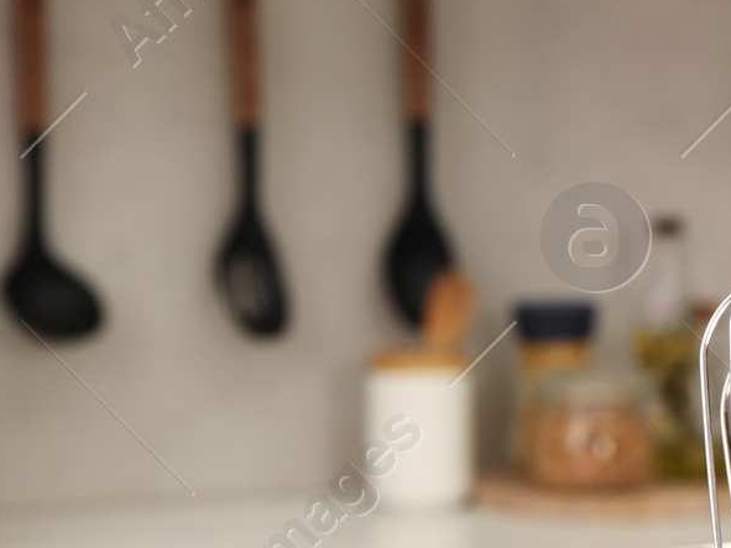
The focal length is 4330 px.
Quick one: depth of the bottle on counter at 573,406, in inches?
111.0 inches
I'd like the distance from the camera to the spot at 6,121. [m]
2.800 metres
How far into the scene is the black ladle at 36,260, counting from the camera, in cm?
280.0 centimetres
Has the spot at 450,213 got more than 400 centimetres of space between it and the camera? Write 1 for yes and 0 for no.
0
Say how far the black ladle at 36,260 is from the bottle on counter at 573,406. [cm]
35.9 centimetres
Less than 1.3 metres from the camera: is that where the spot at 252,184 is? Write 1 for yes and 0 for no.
0
